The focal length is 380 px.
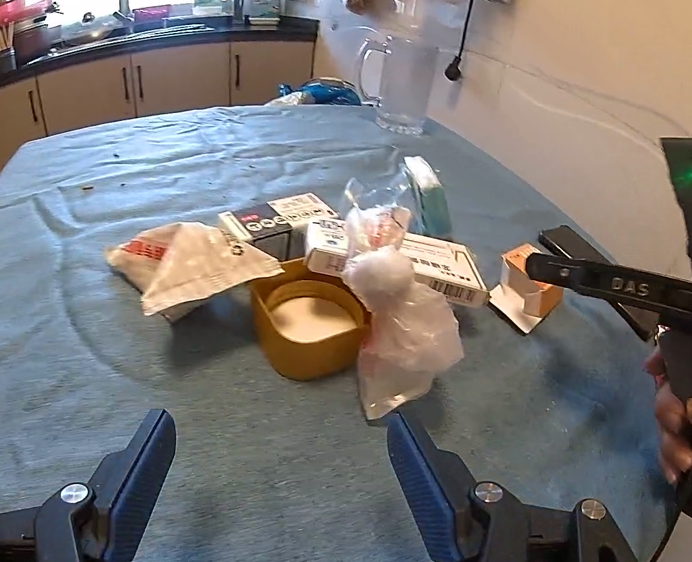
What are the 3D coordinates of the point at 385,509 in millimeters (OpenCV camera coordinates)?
(21, 100, 147)

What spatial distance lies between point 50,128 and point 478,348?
1542mm

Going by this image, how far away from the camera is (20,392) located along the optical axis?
0.474 ft

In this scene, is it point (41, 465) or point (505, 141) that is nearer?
point (41, 465)

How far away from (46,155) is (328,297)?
43.9 cm

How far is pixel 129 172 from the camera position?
1.136 feet

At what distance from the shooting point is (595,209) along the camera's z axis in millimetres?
531

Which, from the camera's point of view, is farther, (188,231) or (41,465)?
(188,231)

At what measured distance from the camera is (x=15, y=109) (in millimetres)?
907

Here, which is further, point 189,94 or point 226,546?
point 189,94

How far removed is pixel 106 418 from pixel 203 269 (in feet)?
0.30

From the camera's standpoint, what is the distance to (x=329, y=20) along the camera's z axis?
3.841 feet

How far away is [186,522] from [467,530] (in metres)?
0.12

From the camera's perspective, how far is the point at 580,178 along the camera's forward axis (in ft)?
1.79

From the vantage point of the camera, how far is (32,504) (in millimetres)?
105

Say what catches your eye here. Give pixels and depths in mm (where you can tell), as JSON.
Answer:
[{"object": "blue-clothed table", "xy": [223, 523], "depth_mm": 129}, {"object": "clear plastic bag", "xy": [400, 336]}, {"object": "yellow tub", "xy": [307, 330]}, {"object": "crumpled white wrapper", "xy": [194, 267], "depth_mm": 181}]

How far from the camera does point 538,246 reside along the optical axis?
0.37 metres

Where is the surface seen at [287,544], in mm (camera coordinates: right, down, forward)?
(-20, 107, 128)
